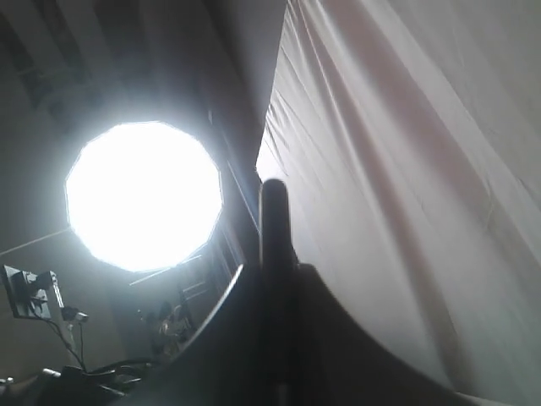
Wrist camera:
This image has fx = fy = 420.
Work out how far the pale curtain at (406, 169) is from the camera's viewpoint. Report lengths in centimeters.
83.3 cm
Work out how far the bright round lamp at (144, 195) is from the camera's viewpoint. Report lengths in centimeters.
253.4 cm
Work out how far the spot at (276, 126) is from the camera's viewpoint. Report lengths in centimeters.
162.7 cm
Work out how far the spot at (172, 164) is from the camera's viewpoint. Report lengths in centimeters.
255.6 cm
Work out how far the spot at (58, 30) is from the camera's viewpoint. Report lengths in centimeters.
291.9 cm
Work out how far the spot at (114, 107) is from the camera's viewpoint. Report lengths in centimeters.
361.6 cm
